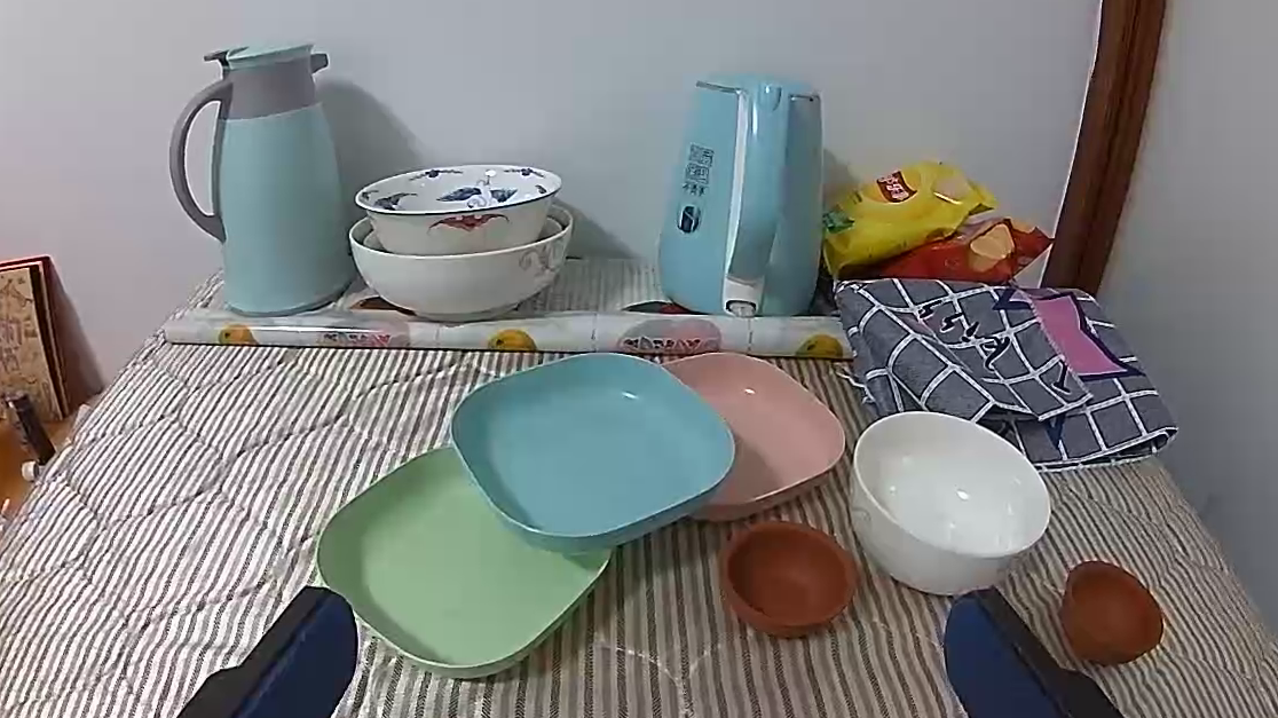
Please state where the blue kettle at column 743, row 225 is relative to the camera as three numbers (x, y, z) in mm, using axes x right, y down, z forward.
(66, -122, 496)

